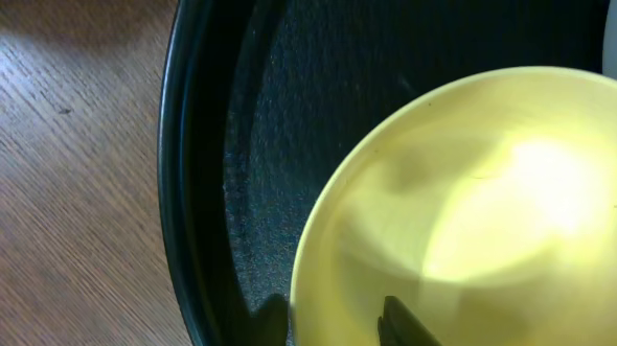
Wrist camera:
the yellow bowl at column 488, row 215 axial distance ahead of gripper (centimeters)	3
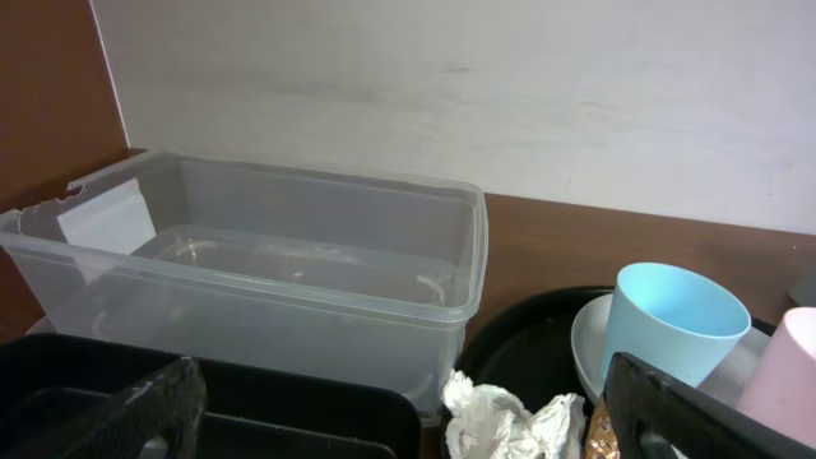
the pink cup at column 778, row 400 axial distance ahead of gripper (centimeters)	11
